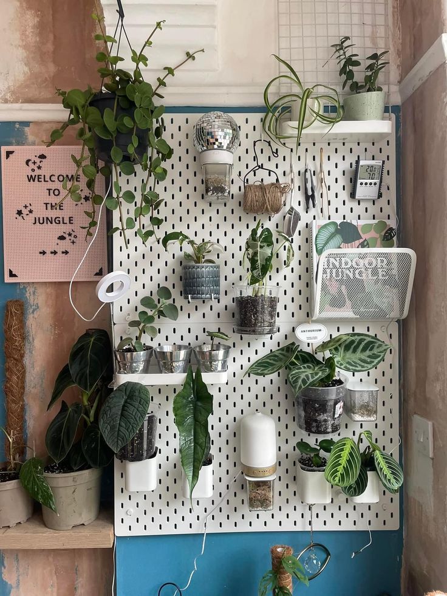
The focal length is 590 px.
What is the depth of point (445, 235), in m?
1.432
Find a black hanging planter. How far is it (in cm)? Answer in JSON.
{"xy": [119, 137], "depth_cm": 145.7}
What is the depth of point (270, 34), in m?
1.626
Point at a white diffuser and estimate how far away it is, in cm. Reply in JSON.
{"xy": [258, 445], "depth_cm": 152.0}
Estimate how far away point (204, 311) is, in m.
1.603
